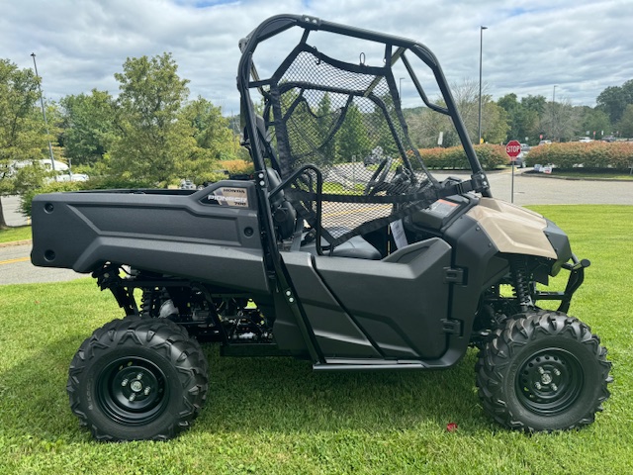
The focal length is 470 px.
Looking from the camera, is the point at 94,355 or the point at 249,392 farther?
the point at 249,392

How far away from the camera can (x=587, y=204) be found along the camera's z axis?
730 inches

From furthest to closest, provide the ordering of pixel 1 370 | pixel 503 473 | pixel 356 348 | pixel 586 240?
pixel 586 240 > pixel 1 370 > pixel 356 348 > pixel 503 473

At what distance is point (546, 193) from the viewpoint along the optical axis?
76.4 ft

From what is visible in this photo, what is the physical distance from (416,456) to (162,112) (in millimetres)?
17695

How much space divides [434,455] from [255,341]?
1345mm

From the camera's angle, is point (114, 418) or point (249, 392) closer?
point (114, 418)

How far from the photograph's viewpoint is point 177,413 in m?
2.83

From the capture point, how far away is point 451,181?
2990 mm

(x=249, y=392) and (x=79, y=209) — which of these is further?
(x=249, y=392)

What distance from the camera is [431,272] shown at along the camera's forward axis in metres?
2.79

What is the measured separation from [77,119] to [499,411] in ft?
199

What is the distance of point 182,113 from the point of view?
18.7 metres

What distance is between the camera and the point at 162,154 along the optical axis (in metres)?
18.1

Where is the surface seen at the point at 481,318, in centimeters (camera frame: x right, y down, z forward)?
(119, 58, 339)

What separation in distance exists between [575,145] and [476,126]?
6.73 m

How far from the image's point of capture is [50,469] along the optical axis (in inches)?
101

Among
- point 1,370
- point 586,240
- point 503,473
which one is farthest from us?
point 586,240

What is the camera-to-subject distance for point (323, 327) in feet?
9.43

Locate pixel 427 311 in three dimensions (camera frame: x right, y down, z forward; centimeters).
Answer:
(67, 44, 284)

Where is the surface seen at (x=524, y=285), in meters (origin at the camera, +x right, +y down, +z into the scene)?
(1.36, 0.31, 3.07)

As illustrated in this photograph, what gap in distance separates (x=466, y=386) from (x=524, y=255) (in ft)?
3.65

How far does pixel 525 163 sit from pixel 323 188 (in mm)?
40009
